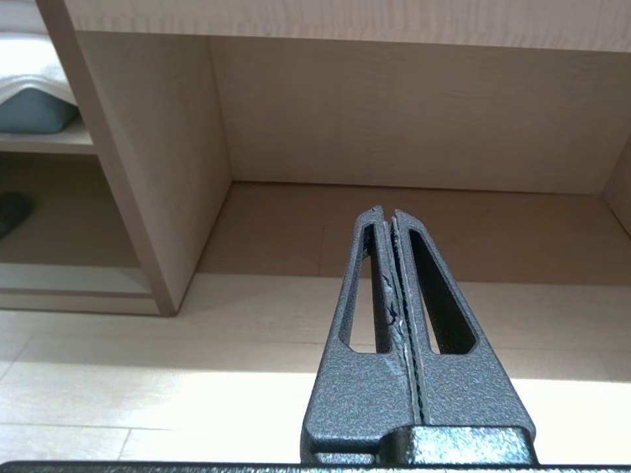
Operator: Quick one: depth of the surface at x=110, y=41, in centimetres? No need to be exact.
Robot: 66 centimeters
Operator: Tell me the distance between the surface at x=351, y=20 and the surface at x=16, y=207. In centimetres, please. No need to be exact.
Robot: 99 centimeters
Operator: what is distance of the surface at x=539, y=289 to the camera
In centimetres, please. No need to be exact.
Robot: 98 centimeters
Operator: Estimate the true distance between the surface at x=110, y=41 and the surface at x=310, y=278. In centimetres, please. No need to be exact.
Robot: 62 centimeters
